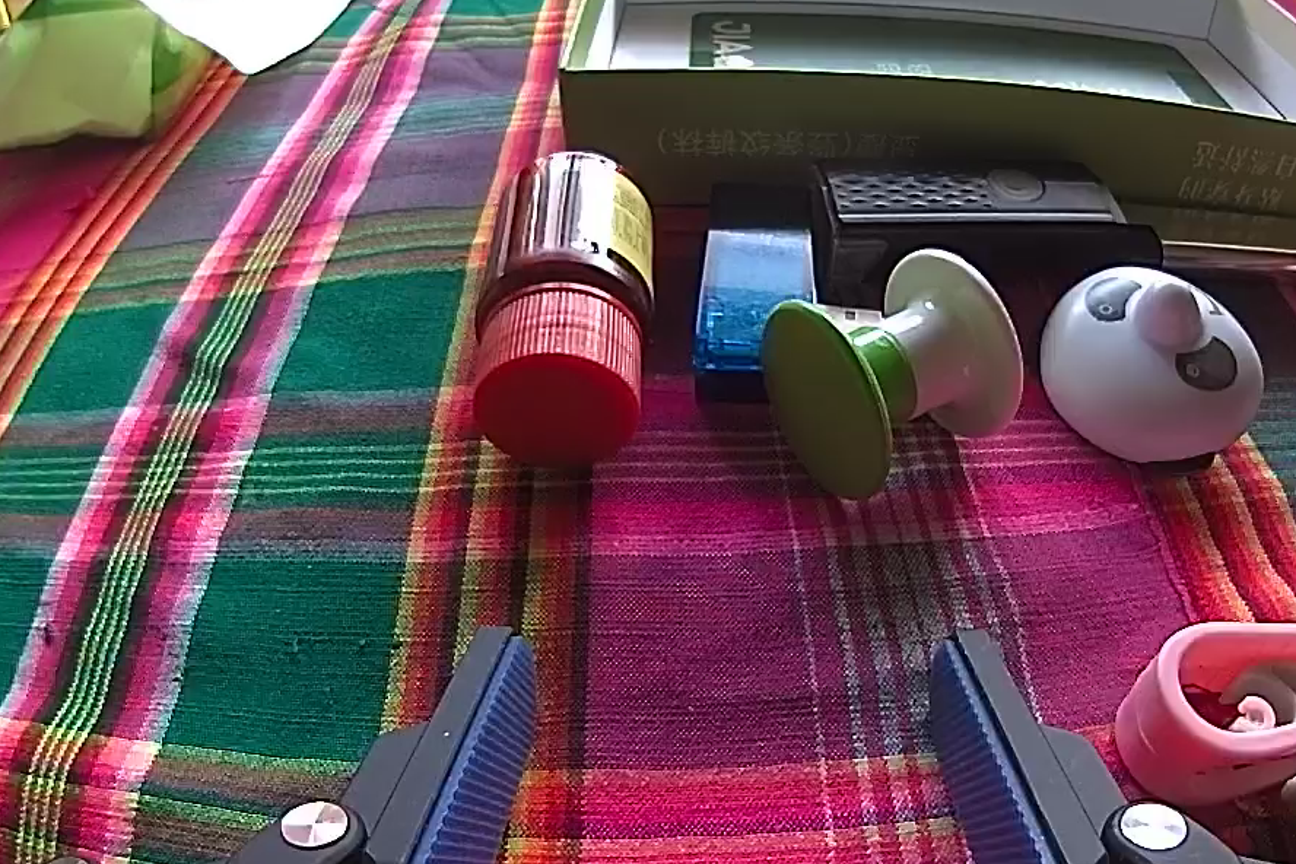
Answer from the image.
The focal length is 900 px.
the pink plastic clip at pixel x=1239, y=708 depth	0.105 meters
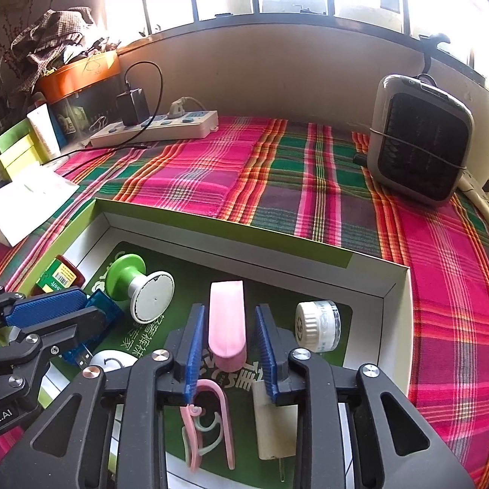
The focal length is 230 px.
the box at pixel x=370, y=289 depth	0.124 meters
